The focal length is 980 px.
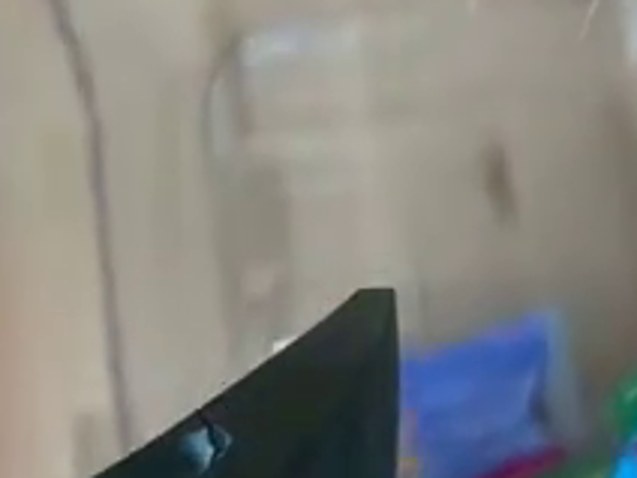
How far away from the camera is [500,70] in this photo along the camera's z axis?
11.28 inches

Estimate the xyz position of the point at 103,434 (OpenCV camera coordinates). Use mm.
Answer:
(-55, 52, 281)

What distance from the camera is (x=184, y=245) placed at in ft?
0.94

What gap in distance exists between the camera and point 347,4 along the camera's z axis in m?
0.29

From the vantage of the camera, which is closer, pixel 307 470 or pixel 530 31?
pixel 307 470

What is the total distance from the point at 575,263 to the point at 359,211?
64mm

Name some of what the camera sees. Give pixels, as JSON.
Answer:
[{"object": "clear bin", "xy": [425, 91]}]

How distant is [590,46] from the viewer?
11.23 inches

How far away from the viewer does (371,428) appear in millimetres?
88

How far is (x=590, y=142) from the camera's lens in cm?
28.1

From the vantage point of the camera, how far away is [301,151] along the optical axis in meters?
0.29

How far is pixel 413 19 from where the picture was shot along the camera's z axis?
0.29 meters

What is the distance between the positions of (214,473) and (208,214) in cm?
22.2

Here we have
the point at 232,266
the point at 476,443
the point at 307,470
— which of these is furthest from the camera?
the point at 232,266

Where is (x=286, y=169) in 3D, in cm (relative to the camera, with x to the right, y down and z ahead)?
(-0.8, -2.0, 28.8)

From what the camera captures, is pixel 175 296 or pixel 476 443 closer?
pixel 476 443

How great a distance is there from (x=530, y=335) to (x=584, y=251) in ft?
0.14
